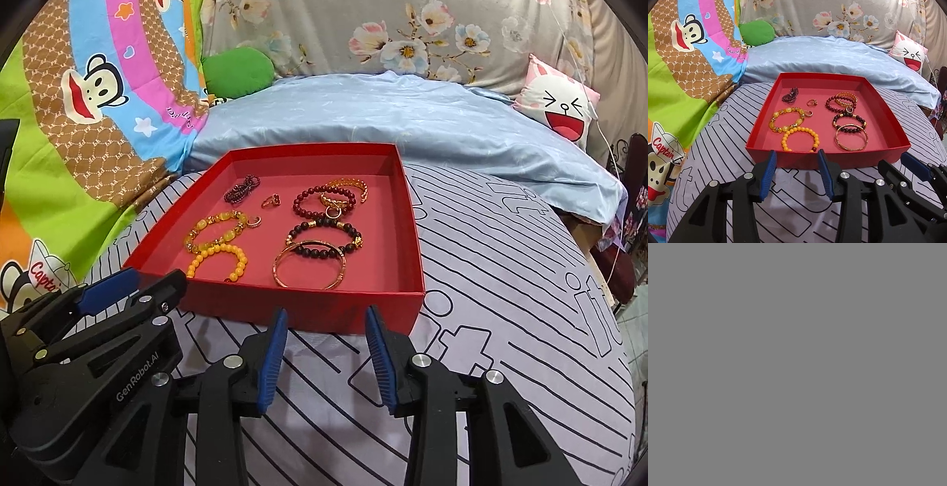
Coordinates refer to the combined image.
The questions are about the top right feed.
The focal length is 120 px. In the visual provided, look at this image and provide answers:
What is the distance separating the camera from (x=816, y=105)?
0.904ft

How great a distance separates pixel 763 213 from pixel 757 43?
41.30 inches

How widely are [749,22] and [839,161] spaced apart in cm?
118.6

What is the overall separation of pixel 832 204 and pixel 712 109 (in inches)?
14.38

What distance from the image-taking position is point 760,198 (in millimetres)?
61

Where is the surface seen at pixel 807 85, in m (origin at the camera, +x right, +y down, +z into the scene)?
(0.027, -0.100, 0.326)

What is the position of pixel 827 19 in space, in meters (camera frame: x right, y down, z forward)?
(0.269, -0.918, 0.788)

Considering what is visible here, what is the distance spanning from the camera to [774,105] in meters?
0.27

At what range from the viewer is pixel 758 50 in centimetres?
63.0

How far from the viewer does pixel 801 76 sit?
311 mm

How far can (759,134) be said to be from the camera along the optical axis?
188mm

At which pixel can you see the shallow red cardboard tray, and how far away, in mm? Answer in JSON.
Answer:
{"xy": [893, 118], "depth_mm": 172}

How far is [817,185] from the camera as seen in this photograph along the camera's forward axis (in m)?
0.15

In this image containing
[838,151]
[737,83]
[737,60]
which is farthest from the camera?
[737,60]

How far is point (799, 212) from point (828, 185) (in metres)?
0.09

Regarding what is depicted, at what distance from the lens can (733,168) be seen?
0.17m

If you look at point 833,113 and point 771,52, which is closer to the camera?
point 833,113

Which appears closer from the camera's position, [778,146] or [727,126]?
[778,146]
